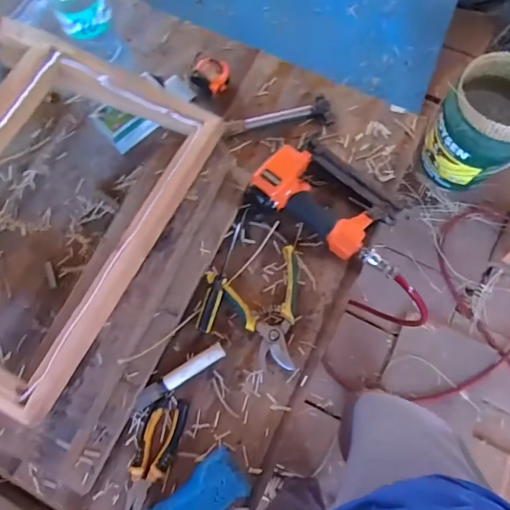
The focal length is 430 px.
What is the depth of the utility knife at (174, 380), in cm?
63.2
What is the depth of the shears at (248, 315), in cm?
65.8
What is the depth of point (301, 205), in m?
0.661
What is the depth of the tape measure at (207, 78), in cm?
76.5
